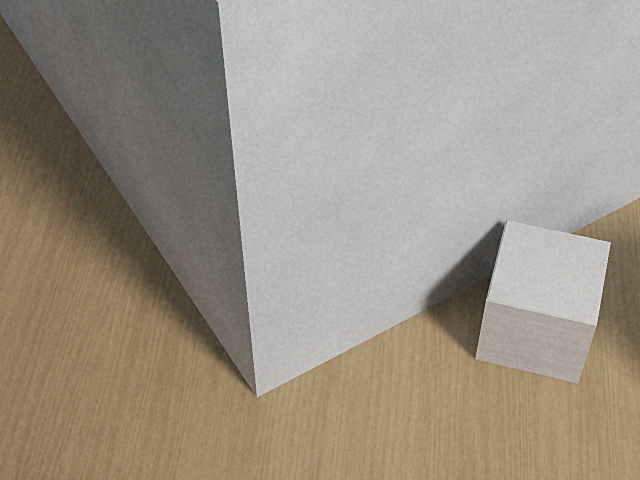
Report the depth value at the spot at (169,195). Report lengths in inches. Around 18.9 inches
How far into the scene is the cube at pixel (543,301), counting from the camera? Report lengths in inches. Around 18.5 inches
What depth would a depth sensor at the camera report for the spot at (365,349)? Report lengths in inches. Around 20.1 inches
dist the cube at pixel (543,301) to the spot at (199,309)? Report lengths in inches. Around 6.3 inches
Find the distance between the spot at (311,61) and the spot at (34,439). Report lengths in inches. Around 8.8 inches
